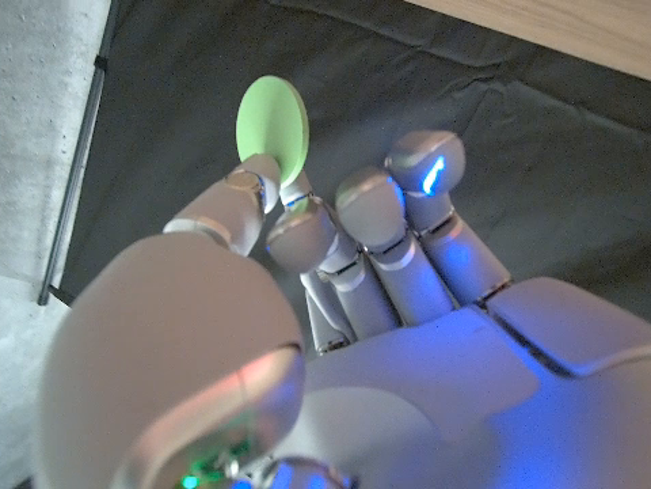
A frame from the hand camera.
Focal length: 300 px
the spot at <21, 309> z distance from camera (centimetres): 92
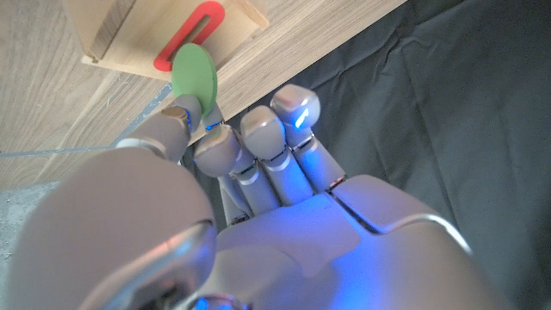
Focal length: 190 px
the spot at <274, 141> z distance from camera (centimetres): 9
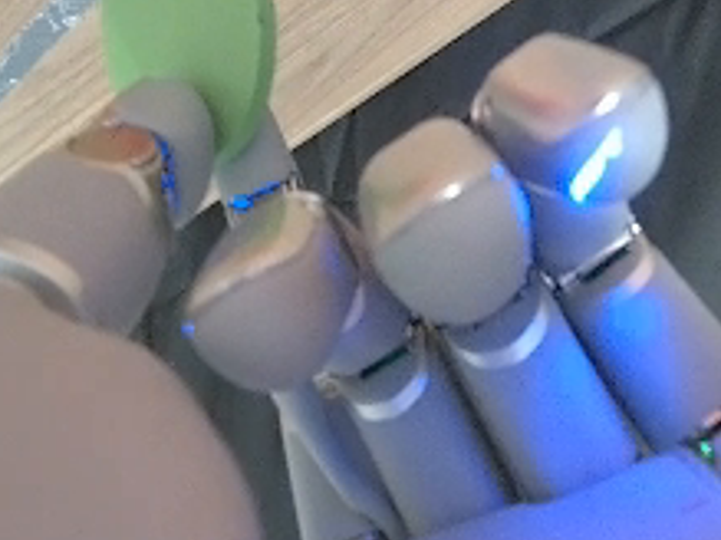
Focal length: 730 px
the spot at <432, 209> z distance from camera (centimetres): 8
